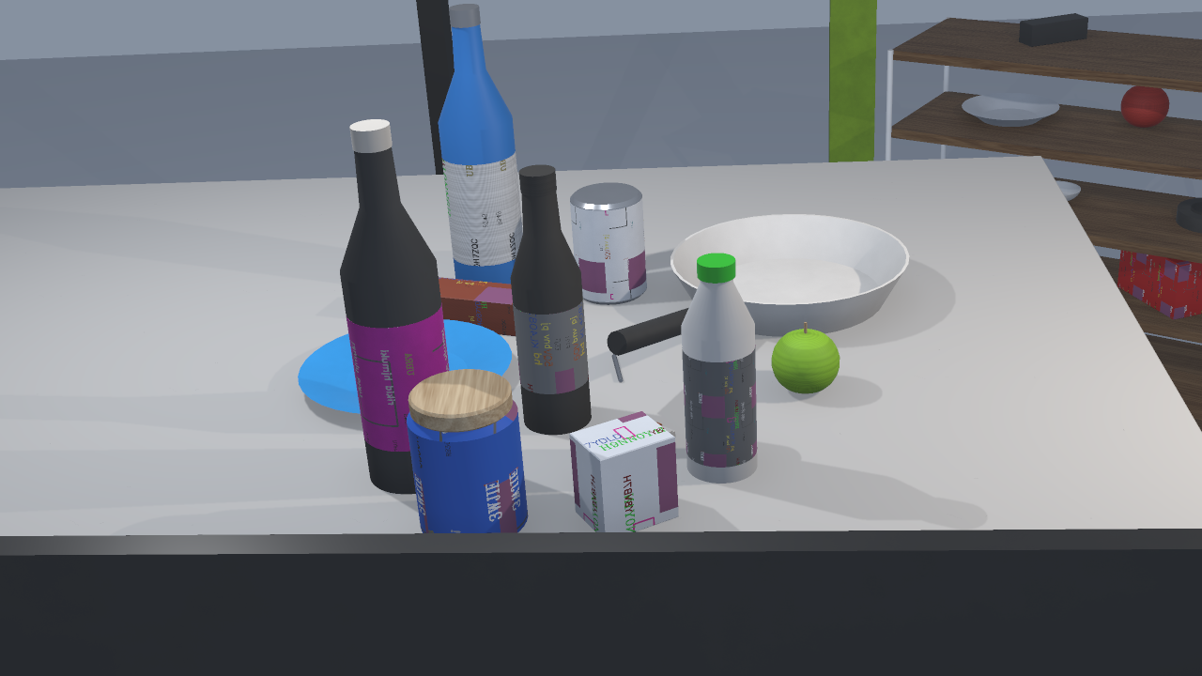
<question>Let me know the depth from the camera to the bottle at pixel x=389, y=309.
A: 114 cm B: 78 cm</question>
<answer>A</answer>
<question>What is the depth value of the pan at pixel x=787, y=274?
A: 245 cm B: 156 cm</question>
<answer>B</answer>
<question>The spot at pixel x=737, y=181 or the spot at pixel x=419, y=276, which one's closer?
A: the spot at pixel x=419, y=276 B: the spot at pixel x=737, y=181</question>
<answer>A</answer>
